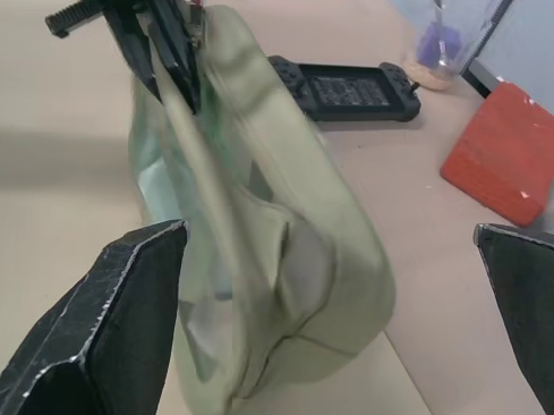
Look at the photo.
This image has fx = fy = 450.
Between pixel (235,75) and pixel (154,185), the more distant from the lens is pixel (154,185).
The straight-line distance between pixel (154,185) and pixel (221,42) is 11.2 cm.
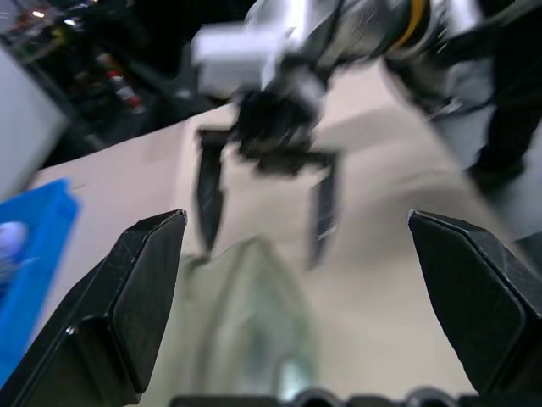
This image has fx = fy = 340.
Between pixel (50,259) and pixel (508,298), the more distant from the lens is pixel (50,259).
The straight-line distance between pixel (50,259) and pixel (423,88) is 56.4 cm.
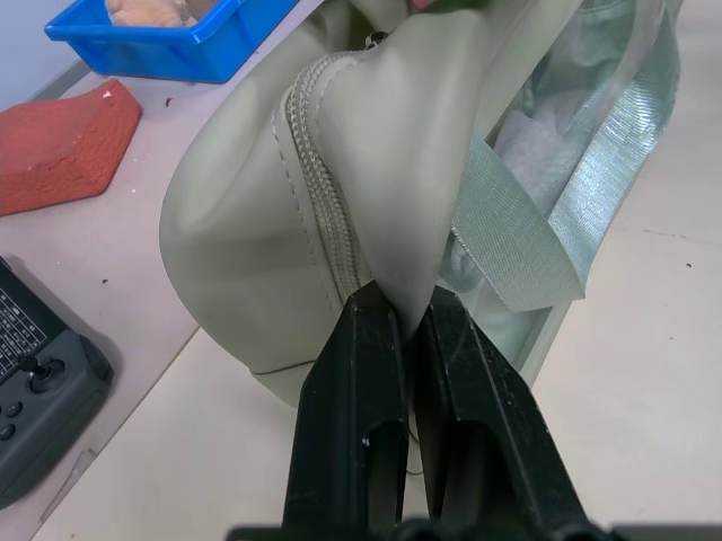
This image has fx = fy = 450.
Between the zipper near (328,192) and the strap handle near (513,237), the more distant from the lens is the strap handle.
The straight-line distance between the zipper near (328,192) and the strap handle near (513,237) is 5.5 cm.
